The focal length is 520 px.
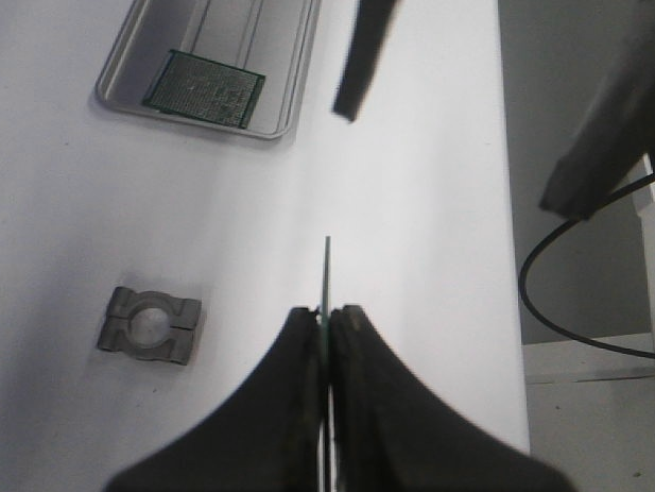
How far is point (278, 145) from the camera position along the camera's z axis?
39.8 cm

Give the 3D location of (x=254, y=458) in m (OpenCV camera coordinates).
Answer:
(-0.008, 0.025, 0.062)

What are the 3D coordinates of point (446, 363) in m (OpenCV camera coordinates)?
(0.078, 0.077, 0.346)

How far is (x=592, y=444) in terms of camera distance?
2.026ft

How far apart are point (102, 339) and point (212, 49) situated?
9.82 inches

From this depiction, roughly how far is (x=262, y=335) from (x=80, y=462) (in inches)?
4.70

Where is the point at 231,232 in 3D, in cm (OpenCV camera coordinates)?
(-6.6, -1.0, 36.0)

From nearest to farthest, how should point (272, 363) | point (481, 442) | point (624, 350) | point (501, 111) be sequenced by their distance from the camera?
point (481, 442), point (272, 363), point (501, 111), point (624, 350)

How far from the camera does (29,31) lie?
403mm

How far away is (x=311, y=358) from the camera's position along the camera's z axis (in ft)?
0.335

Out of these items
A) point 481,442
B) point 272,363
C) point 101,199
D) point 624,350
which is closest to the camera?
point 481,442

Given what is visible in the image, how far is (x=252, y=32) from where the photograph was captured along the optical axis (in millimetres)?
440

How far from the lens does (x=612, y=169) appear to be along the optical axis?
12.8 centimetres

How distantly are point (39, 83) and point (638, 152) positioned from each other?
401 mm

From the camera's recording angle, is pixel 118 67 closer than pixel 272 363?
No

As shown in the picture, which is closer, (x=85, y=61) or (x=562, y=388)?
(x=85, y=61)

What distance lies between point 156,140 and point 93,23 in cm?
12.6

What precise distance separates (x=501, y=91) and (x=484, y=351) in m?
0.237

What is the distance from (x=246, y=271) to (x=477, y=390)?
0.168 metres

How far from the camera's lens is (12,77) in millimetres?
383

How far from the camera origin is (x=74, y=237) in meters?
0.340

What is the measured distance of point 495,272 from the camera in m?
0.380

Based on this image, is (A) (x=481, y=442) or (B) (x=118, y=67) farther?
(B) (x=118, y=67)
